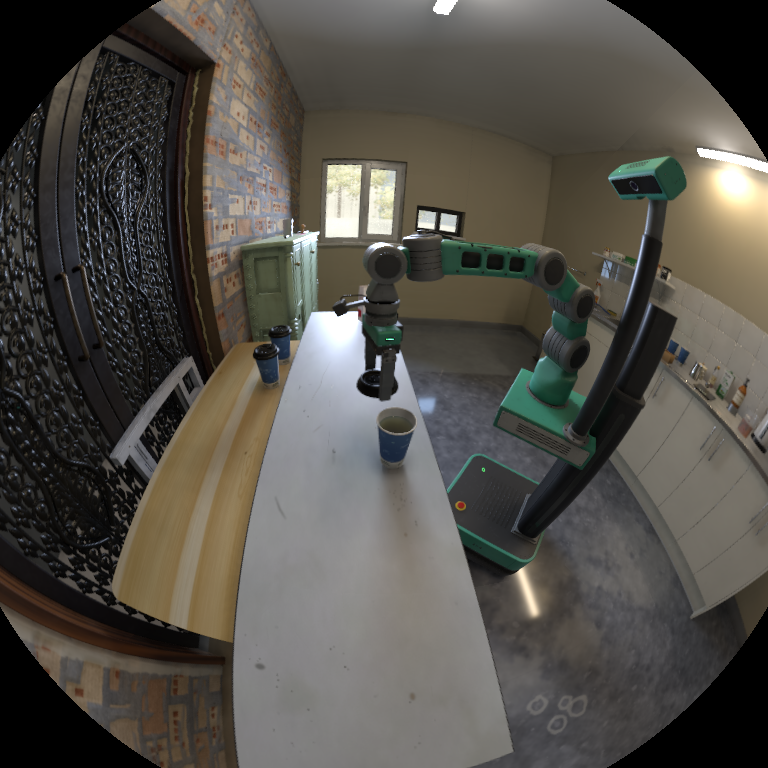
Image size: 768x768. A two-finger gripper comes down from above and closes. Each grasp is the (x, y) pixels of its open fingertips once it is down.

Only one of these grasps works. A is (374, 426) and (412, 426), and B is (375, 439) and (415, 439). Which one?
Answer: B

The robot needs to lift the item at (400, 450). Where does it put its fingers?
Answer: [[375, 439], [414, 441]]

